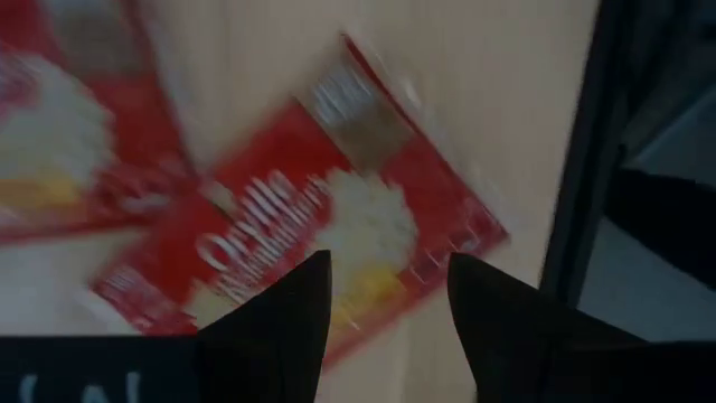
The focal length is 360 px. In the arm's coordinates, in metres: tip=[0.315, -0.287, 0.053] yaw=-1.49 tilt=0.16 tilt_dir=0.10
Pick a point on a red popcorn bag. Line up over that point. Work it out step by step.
Red popcorn bag: pixel (339, 184)
Spot straight below the gripper: (385, 230)
Error right in the picture ≈ -0.018 m
Error up in the picture ≈ 0.021 m
Picture right, in the arm's axes = (cos(yaw), sin(yaw)) = (cos(-1.49), sin(-1.49)) = (0.081, -0.997)
Picture up, in the arm's axes = (-sin(yaw), cos(yaw)) = (0.997, 0.081)
Move = error right × picture right + error up × picture up = -0.018 × (0.081, -0.997) + 0.021 × (0.997, 0.081) = (0.019, 0.020) m
Target = tip + move = (0.315, -0.287) + (0.019, 0.020) = (0.334, -0.267) m
Length of the move = √(0.019² + 0.020²) = 0.028 m
Lined up before the move (within 0.02 m)? 0.028 ≥ 0.02, so no
